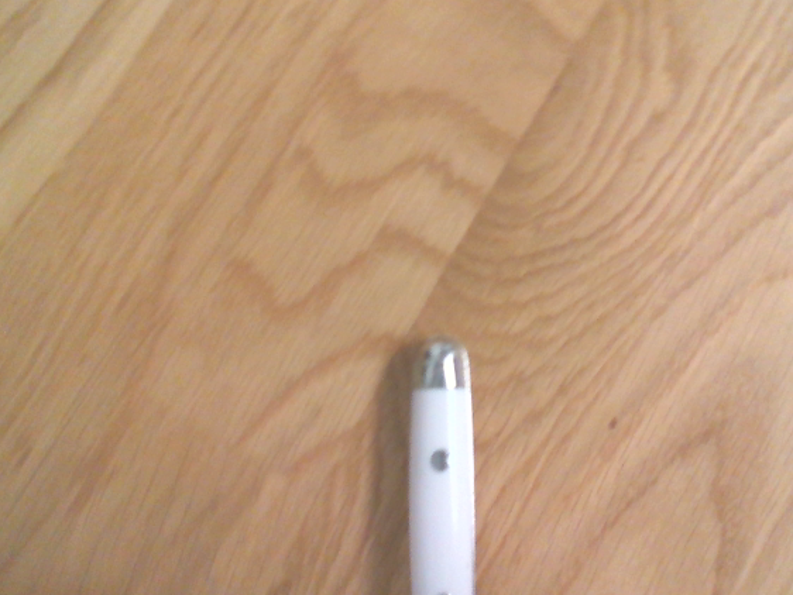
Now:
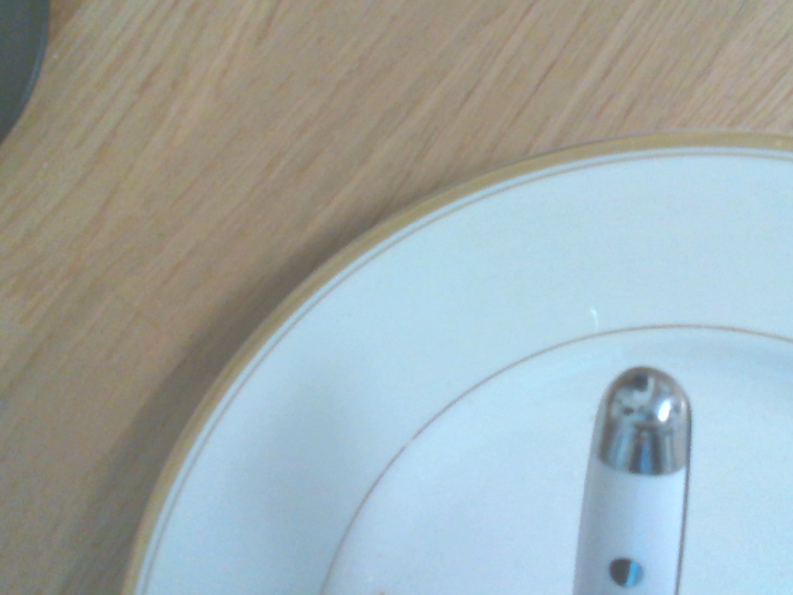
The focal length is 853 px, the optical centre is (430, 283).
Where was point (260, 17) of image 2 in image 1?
out of view
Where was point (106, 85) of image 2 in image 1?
out of view
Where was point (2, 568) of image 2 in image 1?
out of view
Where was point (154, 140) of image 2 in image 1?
out of view
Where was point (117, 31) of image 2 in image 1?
out of view
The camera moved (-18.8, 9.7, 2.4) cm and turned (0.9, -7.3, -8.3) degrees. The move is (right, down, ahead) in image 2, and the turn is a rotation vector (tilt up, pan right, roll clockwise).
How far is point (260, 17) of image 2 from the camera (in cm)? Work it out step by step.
Match in image 1: out of view, so can't triangulate
Depth by eye ≈ 21.7 cm
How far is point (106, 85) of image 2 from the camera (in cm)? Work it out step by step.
Match in image 1: out of view, so can't triangulate
Depth by eye ≈ 22.0 cm
